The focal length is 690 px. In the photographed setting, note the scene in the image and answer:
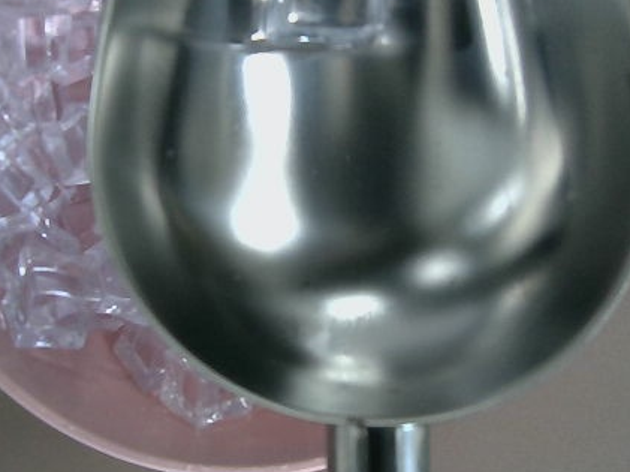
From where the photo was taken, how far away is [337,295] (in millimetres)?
137

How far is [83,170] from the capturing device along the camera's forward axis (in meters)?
0.227

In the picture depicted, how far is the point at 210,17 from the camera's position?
14.7 centimetres

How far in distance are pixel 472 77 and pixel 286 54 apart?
0.040 m

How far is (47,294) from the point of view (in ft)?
0.699

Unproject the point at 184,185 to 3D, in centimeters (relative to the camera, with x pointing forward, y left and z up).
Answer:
(13.7, 2.6, 1.0)

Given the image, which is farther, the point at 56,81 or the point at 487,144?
the point at 56,81

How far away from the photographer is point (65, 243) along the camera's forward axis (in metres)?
0.219

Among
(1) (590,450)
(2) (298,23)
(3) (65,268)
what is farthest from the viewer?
(1) (590,450)

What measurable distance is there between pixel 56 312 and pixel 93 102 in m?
0.106

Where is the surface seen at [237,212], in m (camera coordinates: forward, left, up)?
(0.139, 0.016, 0.005)

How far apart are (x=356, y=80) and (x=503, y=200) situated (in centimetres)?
4.1

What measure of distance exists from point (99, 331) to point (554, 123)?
0.506 feet

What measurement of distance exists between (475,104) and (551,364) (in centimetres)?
5.7

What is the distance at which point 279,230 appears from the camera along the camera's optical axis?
0.141 metres

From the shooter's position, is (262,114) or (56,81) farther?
(56,81)

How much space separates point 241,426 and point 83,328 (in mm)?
59

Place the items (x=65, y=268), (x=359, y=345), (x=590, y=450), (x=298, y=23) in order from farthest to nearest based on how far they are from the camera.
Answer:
1. (x=590, y=450)
2. (x=65, y=268)
3. (x=298, y=23)
4. (x=359, y=345)

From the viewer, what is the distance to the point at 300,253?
140mm

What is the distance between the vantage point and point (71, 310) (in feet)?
0.708

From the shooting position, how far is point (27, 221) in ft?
0.706

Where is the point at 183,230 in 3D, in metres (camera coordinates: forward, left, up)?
(0.134, 0.026, 0.001)
